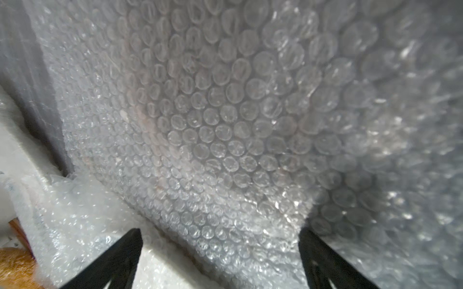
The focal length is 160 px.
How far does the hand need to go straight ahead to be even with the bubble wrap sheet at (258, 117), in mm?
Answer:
Approximately 17 mm.
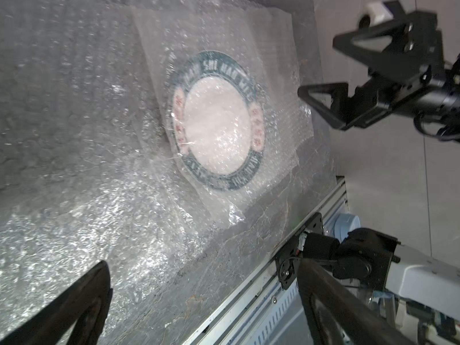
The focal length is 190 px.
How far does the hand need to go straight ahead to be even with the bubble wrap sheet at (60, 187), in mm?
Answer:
Approximately 78 mm.
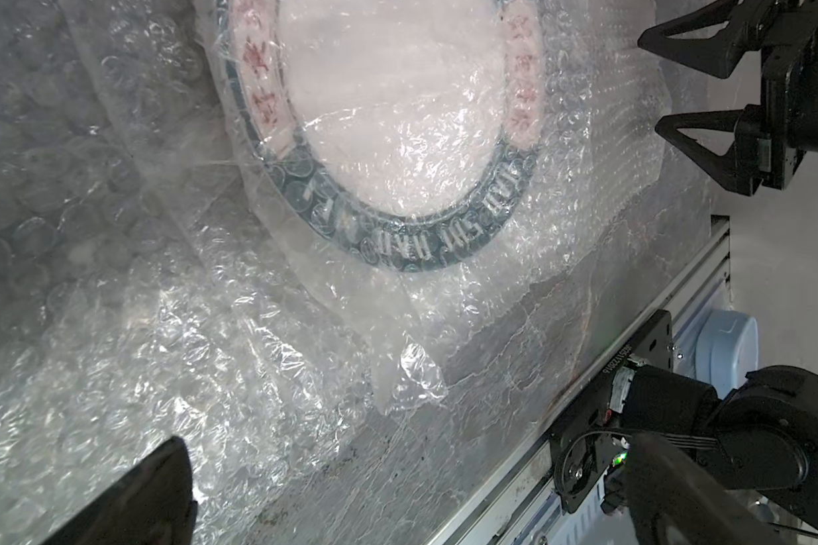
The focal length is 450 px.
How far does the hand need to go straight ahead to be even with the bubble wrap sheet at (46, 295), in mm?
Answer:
Approximately 43 mm.
